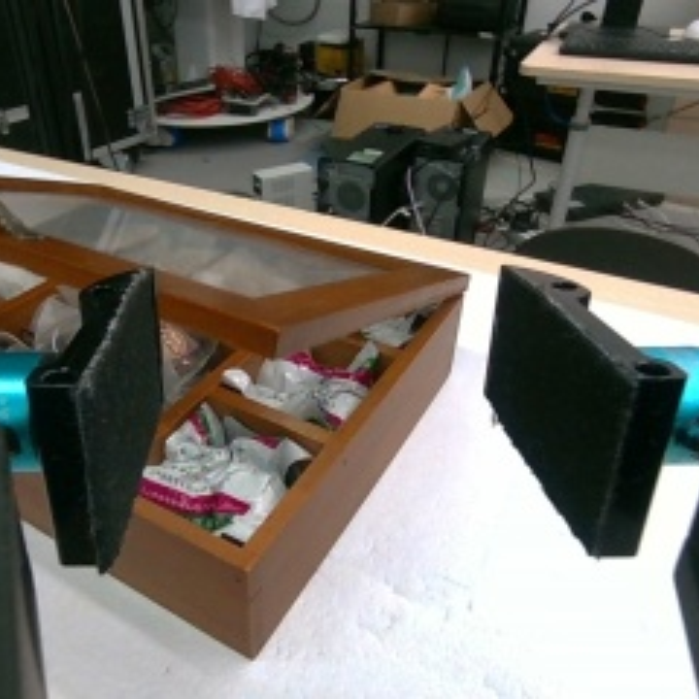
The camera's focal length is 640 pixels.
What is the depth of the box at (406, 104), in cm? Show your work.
True size ≈ 61.9 cm
Edge pixels: (338, 106), (501, 103)
Size in the image = √((501 - 338)² + (106 - 103)²) = 163 px
Distance = focal length · true size / size in the image = 640 · 61.9 / 163 = 243.0 cm
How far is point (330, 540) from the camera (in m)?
0.25
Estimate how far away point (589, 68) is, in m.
1.17
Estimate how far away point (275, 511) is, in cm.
20.5
